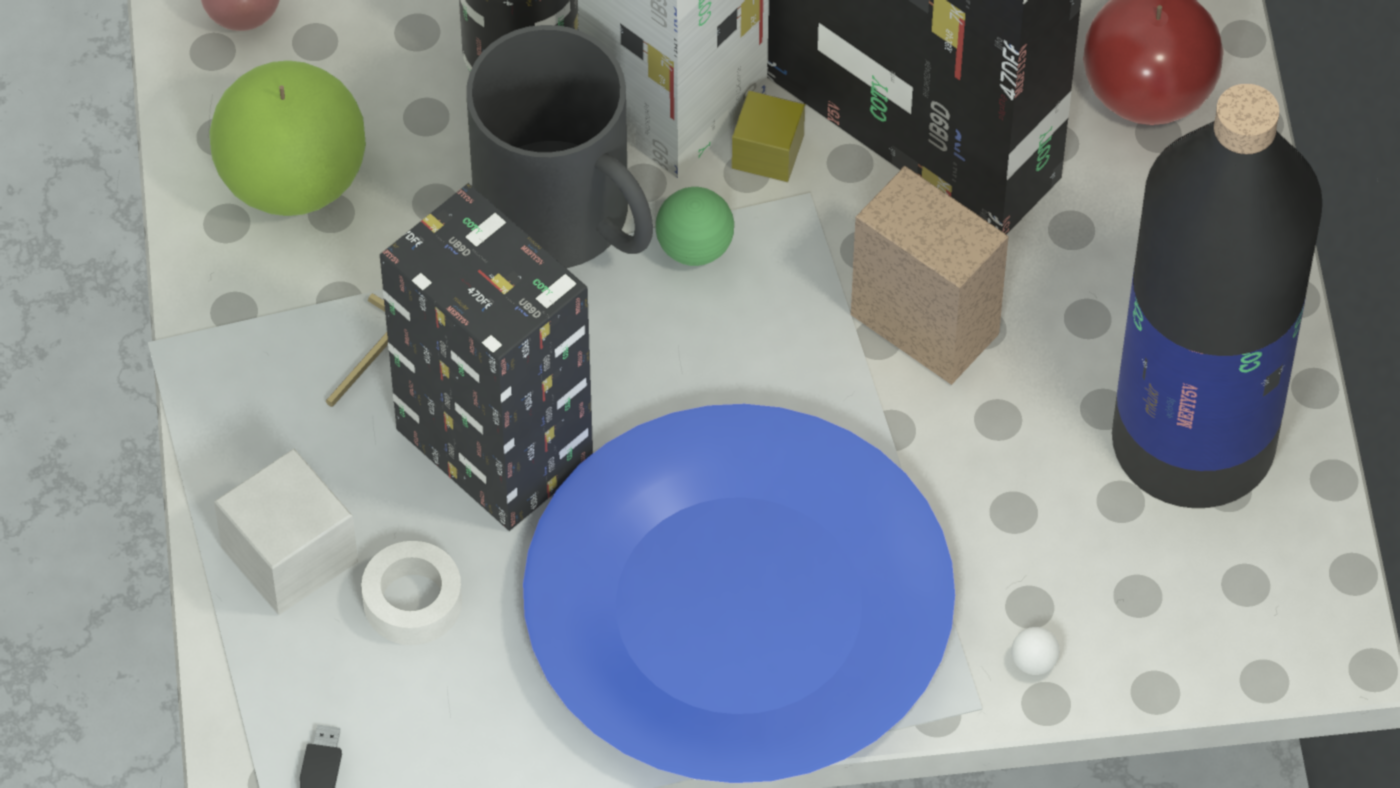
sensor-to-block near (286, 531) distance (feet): 8.8
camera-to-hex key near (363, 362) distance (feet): 9.1
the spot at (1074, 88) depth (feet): 9.4
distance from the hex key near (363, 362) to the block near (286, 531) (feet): 0.5
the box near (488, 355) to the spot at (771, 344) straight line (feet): 0.8
